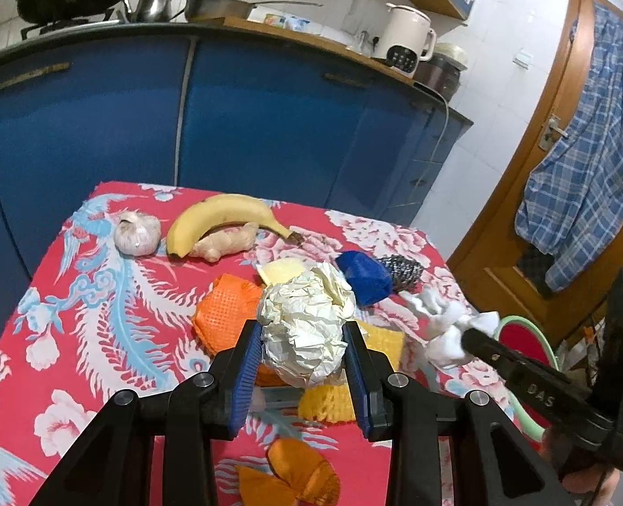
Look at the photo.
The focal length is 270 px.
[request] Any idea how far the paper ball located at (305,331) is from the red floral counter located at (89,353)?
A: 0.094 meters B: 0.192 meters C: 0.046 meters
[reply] B: 0.192 meters
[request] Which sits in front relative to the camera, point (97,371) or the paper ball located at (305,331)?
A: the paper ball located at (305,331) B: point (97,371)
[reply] A: the paper ball located at (305,331)
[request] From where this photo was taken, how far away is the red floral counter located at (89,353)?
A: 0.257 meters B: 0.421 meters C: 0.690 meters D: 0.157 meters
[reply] D: 0.157 meters
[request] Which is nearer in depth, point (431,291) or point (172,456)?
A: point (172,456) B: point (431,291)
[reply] A: point (172,456)
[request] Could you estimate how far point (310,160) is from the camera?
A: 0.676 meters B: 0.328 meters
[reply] A: 0.676 meters
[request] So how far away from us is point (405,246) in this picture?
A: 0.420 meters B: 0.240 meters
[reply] A: 0.420 meters
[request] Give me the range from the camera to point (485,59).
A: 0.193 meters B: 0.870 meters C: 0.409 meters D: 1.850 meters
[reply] B: 0.870 meters
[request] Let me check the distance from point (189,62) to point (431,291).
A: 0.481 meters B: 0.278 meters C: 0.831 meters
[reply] A: 0.481 meters
